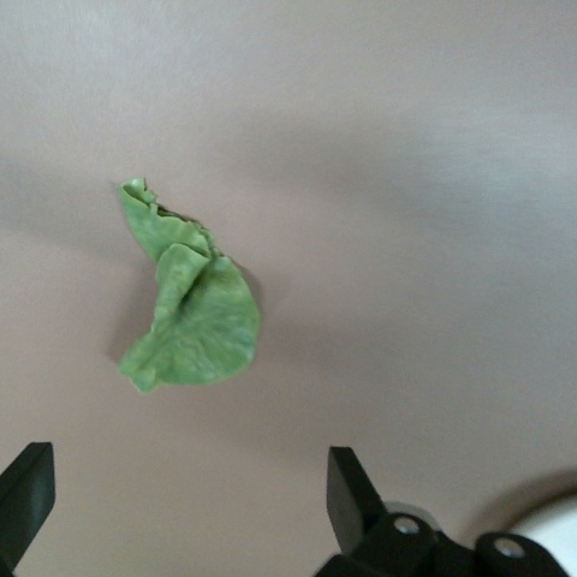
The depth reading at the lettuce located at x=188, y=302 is 0.30 m.
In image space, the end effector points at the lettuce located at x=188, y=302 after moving up.
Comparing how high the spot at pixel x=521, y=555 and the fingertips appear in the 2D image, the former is lower.
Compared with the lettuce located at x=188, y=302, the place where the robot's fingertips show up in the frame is lower.
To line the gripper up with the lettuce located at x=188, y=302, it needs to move 0.01 m left.
